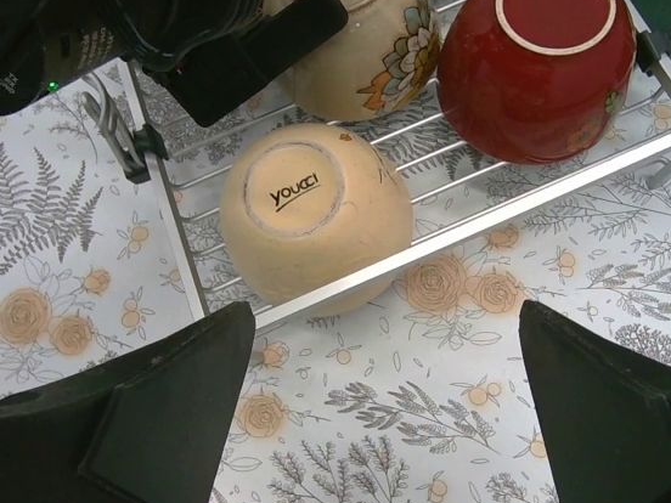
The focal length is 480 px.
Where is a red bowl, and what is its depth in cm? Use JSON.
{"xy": [536, 65], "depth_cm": 23.5}
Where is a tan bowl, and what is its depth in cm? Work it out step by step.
Position in the image: (317, 209)
Edge pixels: (278, 130), (341, 276)
Span in the image = √((341 - 278)² + (276 - 130)²) = 159 px
Real span ≈ 7.8 cm
Depth = focal length × real span / span in the image = 480 × 7.8 / 159 = 23.5 cm
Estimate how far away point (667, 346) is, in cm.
29.9
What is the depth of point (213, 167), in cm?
34.9
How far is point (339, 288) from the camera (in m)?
0.225
